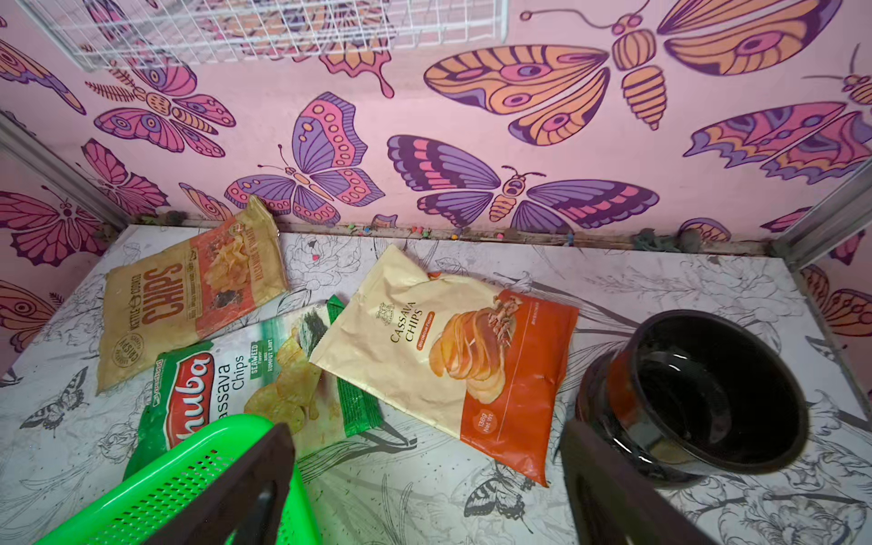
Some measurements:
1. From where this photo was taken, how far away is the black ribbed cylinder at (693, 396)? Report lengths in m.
0.232 m.
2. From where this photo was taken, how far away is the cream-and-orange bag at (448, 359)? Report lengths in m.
0.382 m.
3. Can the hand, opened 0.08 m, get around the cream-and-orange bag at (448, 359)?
No.
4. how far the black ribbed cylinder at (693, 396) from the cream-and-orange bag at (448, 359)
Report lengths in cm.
23.2 cm.
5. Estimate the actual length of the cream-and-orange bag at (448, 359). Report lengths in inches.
11.1 in.
